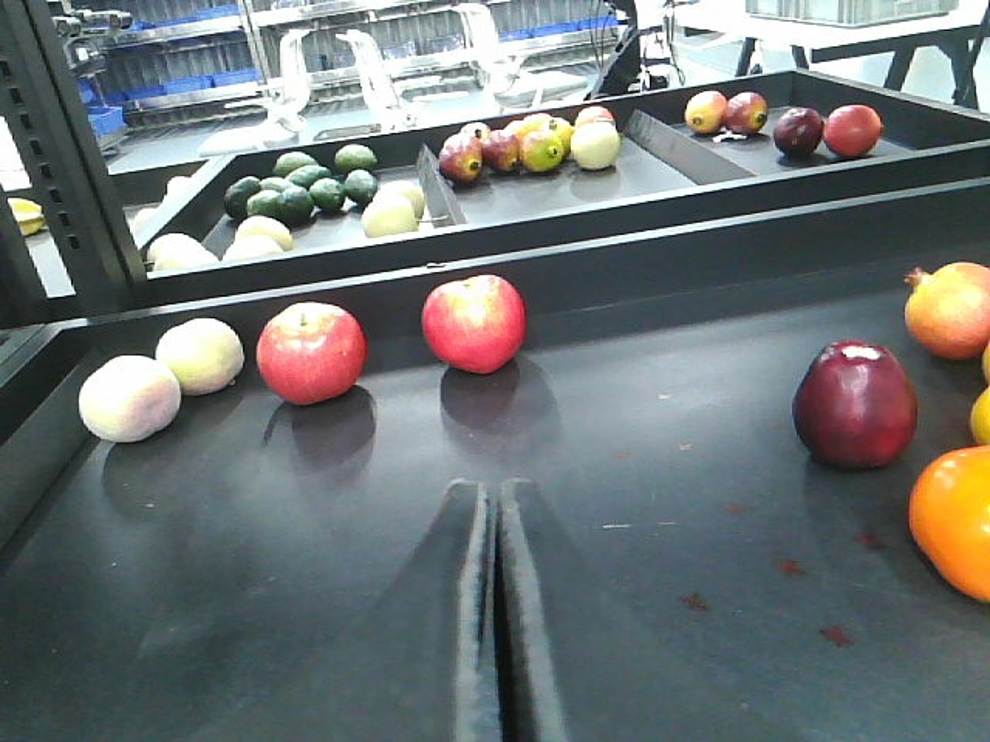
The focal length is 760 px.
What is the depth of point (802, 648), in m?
0.413
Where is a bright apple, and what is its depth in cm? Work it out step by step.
Pixel: (311, 347)
Opposite edges: (257, 353), (365, 353)
Size in the image = 365 - 257 = 108 px
Physical size: about 9.8 cm
Distance = focal length * physical size / size in the image = 760 * 9.8 / 108 = 69.0 cm
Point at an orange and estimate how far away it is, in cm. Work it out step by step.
Pixel: (950, 495)
Opposite edges: (949, 452), (949, 583)
Size in the image = 583 - 452 = 131 px
Physical size: about 7.3 cm
Distance = focal length * physical size / size in the image = 760 * 7.3 / 131 = 42.4 cm
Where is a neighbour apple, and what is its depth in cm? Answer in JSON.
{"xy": [854, 127], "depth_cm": 117.2}
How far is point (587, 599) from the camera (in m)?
0.084
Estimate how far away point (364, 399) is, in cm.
73.3
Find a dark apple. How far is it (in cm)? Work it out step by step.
Pixel: (854, 410)
Opposite edges: (854, 340), (854, 467)
Size in the image = 467 - 340 = 127 px
Physical size: about 8.6 cm
Distance = focal length * physical size / size in the image = 760 * 8.6 / 127 = 51.5 cm
